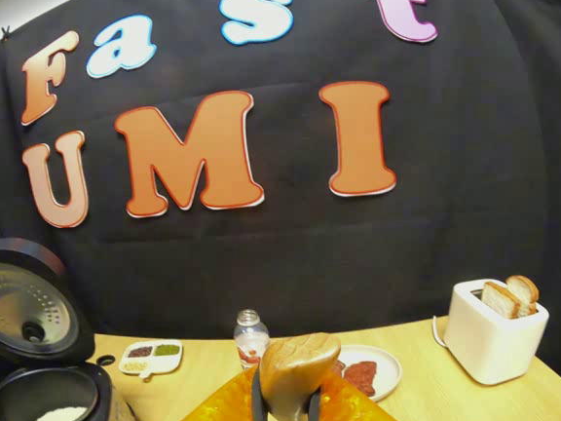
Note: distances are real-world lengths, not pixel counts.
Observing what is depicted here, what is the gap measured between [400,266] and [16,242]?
0.783 metres

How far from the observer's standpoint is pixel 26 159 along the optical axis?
0.751 meters

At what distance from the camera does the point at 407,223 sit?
2.321 feet

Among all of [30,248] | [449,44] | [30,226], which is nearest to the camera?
[30,248]

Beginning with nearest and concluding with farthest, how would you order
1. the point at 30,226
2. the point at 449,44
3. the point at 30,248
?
the point at 30,248
the point at 449,44
the point at 30,226

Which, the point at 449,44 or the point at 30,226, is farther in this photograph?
the point at 30,226

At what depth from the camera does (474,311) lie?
44.9 cm

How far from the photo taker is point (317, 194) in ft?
2.342

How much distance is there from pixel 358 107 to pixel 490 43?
50.9cm

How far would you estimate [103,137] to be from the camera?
726 mm

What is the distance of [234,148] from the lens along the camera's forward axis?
0.707m

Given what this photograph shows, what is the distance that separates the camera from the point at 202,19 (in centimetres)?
67.0

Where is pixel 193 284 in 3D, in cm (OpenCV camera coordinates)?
(-22.7, 21.5, 76.6)

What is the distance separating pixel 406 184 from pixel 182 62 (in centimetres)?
65.6

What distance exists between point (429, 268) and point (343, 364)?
1.165 feet

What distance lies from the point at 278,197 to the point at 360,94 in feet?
1.129

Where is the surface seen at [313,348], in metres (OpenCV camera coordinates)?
(0.012, 0.059, 0.106)

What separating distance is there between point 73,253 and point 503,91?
1.357 meters

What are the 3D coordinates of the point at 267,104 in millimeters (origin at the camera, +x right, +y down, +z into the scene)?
(-31, -281, 691)

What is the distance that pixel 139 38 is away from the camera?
2.246 feet

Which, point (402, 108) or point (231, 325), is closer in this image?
point (402, 108)

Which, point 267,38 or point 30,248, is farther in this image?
point 267,38

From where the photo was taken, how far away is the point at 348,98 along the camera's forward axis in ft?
2.224
